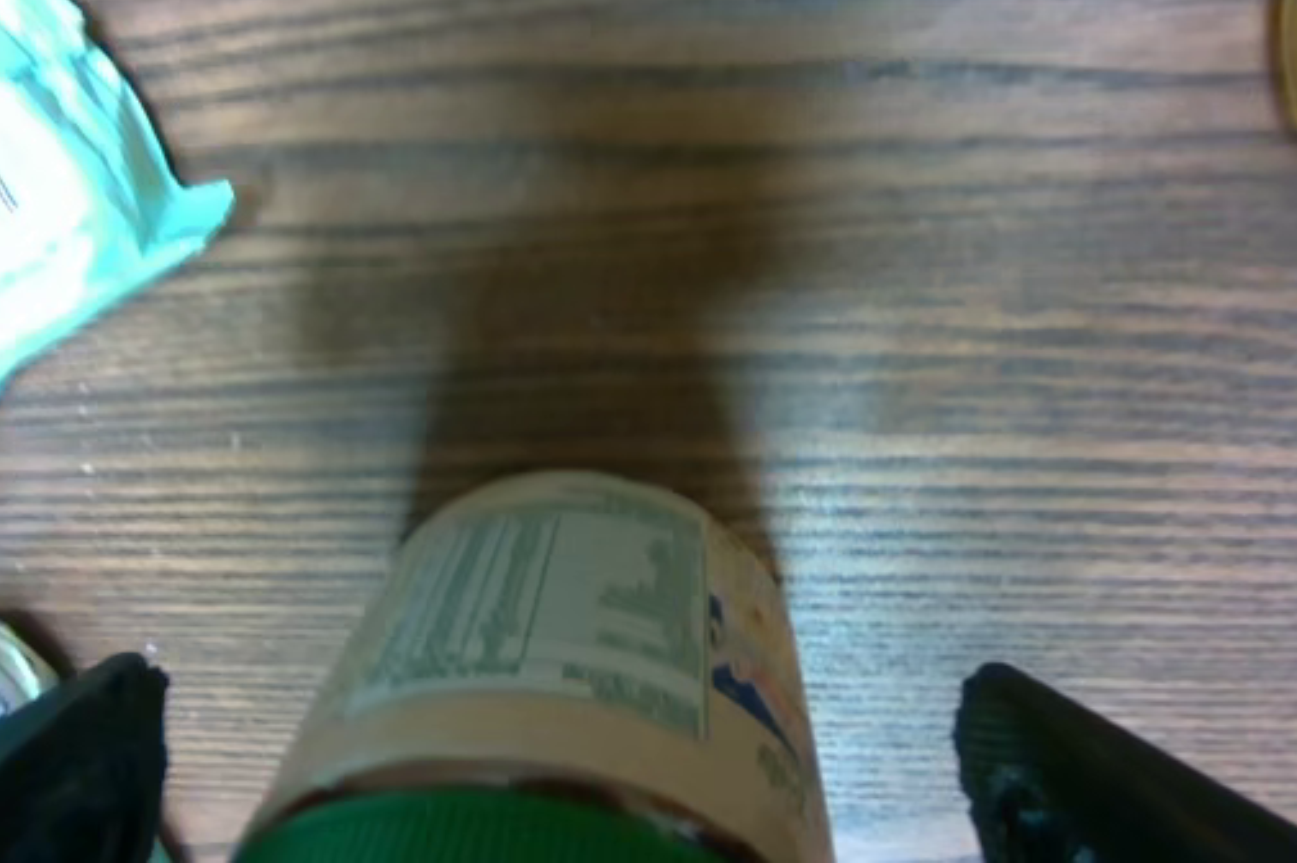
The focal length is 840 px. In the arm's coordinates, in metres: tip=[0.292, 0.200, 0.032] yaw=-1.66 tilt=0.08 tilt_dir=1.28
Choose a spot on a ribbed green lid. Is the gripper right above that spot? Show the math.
Ribbed green lid: pixel (427, 825)
Spot straight below the gripper: (605, 517)
Gap right in the image ≈ -0.010 m
Gap up in the image ≈ 0.011 m (measured in the arm's xy plane; from this camera angle, the point appears below the landing spot)
Image right, in the arm's axes = (cos(yaw), sin(yaw)) = (cos(-1.66), sin(-1.66)) = (-0.089, -0.996)
Image up, in the arm's axes = (-sin(yaw), cos(yaw)) = (0.996, -0.089)
Move = gap right × image right + gap up × image up = -0.010 × (-0.089, -0.996) + 0.011 × (0.996, -0.089) = (0.012, 0.009) m
Goal = tip + move = (0.292, 0.200) + (0.012, 0.009) = (0.304, 0.209) m
Distance to move = √(0.012² + 0.009²) = 0.015 m
Lined up (within 0.02 m)? 0.015 < 0.02, so yes
